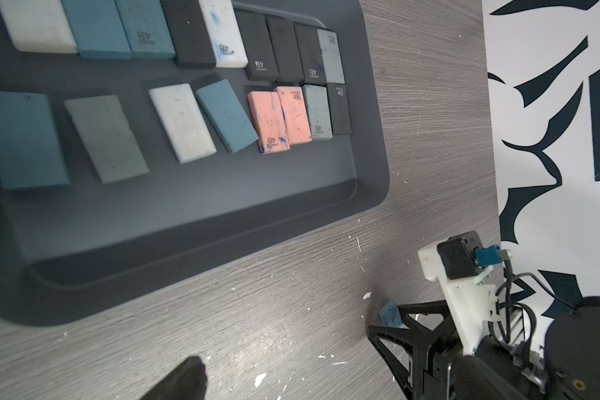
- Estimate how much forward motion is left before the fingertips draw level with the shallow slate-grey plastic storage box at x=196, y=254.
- 0.096 meters.
